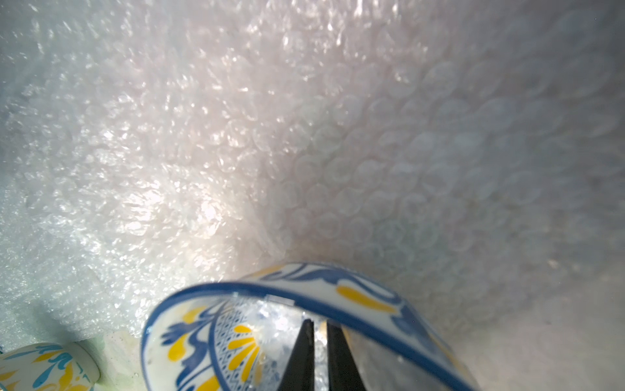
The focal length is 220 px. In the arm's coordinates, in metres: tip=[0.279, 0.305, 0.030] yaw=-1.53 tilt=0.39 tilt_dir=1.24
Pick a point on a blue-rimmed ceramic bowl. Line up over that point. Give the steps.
Blue-rimmed ceramic bowl: at (220, 334)
Spot straight below the gripper: (326, 299)
Error right in the picture ≈ -0.049 m
Error up in the picture ≈ -0.017 m
Picture right, in the arm's axes = (cos(yaw), sin(yaw)) = (cos(-1.53), sin(-1.53)) = (0.041, -0.999)
Picture up, in the arm's axes = (-sin(yaw), cos(yaw)) = (0.999, 0.041)
Move = error right * picture right + error up * picture up = -0.049 * (0.041, -0.999) + (-0.017) * (0.999, 0.041) = (-0.019, 0.048) m
Target = tip + move = (0.279, 0.305) + (-0.019, 0.048) = (0.260, 0.353) m
Length of the move = sqrt((-0.019)^2 + 0.048^2) = 0.052 m
Already lined up (within 0.02 m)? 0.052 >= 0.02, so no
